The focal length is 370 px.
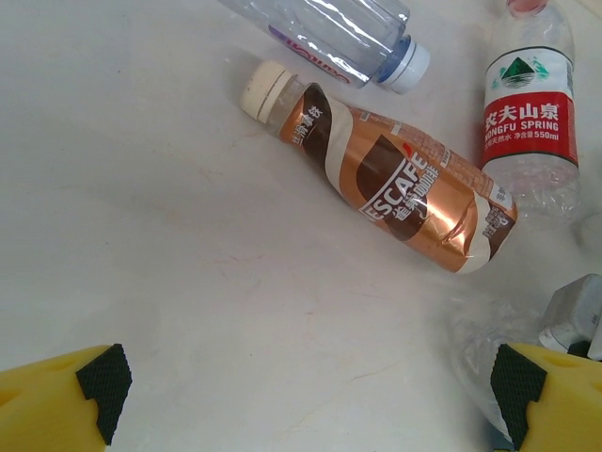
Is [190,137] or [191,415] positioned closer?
[191,415]

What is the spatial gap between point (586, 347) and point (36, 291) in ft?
0.781

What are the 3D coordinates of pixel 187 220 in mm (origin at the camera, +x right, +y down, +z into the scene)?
(-59, -2, 190)

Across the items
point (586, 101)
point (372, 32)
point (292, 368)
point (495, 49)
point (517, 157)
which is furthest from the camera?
point (586, 101)

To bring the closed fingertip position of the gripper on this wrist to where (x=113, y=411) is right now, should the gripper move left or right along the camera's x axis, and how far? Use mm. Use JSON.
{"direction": "left", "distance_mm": 47}

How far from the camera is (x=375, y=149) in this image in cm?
19.0

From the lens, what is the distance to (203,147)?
0.663 ft

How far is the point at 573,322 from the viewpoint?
162 millimetres

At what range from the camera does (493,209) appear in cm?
19.7

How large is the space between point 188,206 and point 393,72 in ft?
0.495

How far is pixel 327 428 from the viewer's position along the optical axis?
196 mm

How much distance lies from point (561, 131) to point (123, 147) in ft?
0.908

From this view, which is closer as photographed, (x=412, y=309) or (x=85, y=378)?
(x=85, y=378)

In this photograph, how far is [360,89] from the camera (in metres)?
0.260

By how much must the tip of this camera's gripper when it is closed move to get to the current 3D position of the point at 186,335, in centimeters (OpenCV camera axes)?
(-5.7, 1.8, 8.4)

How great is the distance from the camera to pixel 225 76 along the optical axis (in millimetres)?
217

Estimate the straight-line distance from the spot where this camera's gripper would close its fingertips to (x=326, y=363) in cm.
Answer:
11.9

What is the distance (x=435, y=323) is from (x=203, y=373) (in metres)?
0.150

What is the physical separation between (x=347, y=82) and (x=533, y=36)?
0.157m

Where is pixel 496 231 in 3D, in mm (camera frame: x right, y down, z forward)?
(105, 3, 198)

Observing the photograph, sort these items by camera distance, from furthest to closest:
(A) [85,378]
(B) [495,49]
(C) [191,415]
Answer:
1. (B) [495,49]
2. (C) [191,415]
3. (A) [85,378]

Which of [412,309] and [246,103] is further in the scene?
[412,309]

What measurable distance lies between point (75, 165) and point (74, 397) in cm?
13.2

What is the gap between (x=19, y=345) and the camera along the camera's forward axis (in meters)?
0.150

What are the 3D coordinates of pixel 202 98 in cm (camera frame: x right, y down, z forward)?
(-5.6, -7.2, 20.8)

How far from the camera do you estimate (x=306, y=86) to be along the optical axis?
0.198 metres

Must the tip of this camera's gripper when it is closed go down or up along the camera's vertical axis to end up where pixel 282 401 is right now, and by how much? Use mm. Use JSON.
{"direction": "down", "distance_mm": 56}
